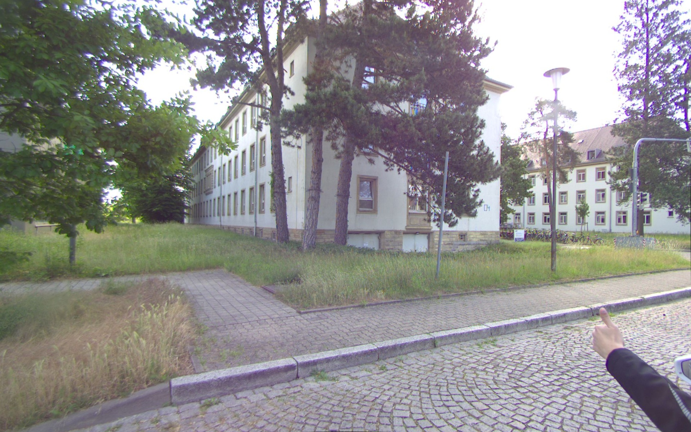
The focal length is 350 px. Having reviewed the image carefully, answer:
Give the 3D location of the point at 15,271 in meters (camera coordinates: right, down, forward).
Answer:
(-7.82, 1.18, 8.32)

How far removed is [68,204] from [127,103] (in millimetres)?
1637

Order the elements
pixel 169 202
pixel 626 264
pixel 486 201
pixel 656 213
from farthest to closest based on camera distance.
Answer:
pixel 656 213
pixel 169 202
pixel 486 201
pixel 626 264

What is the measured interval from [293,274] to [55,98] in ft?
16.5

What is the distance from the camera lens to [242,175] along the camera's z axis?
104ft

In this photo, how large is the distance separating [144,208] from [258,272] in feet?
143

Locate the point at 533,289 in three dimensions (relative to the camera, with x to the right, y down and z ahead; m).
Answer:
(4.10, 1.51, 7.85)

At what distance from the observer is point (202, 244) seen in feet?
47.8

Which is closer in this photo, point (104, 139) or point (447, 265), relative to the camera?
point (104, 139)

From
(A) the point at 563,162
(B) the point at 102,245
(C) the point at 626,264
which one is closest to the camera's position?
(B) the point at 102,245

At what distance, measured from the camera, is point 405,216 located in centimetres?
2350

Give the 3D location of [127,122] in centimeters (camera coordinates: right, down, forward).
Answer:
(-304, -127, 488)

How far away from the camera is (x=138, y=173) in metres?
5.76

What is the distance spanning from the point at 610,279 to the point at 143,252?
13.4 metres

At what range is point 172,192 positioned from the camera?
46548 mm

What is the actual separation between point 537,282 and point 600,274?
299 cm

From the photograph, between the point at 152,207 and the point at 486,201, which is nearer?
the point at 486,201

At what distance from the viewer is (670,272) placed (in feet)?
35.6

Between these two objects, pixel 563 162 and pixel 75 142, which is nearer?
pixel 75 142

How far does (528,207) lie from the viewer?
68.3 metres

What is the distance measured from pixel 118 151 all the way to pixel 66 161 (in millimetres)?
1287

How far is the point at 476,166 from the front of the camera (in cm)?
1198

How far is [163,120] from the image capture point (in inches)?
178
